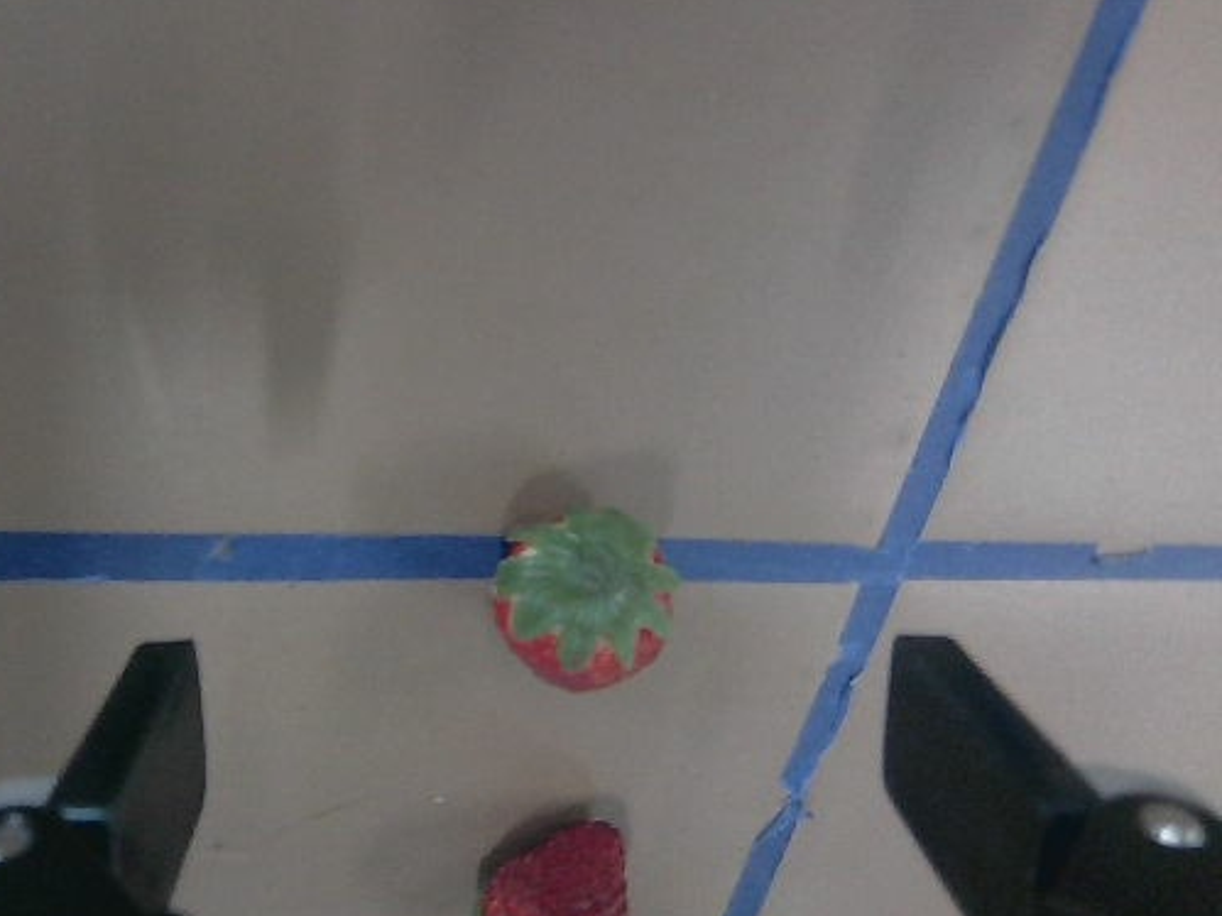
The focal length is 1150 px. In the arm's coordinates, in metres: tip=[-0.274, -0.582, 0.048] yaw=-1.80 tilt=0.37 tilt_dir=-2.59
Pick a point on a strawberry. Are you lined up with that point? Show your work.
Strawberry: pixel (581, 591)
Going straight down, the gripper lands at: (450, 486)
Error right in the picture ≈ 0.016 m
Error up in the picture ≈ -0.009 m
Picture right, in the arm's axes = (cos(yaw), sin(yaw)) = (cos(-1.80), sin(-1.80)) = (-0.227, -0.974)
Picture up, in the arm's axes = (-sin(yaw), cos(yaw)) = (0.974, -0.227)
Move = error right × picture right + error up × picture up = 0.016 × (-0.227, -0.974) + (-0.009) × (0.974, -0.227) = (-0.012, -0.014) m
Target = tip + move = (-0.274, -0.582) + (-0.012, -0.014) = (-0.286, -0.596) m
Length of the move = √((-0.012)² + (-0.014)²) = 0.018 m
Lined up (within 0.02 m)? 0.018 < 0.02, so yes
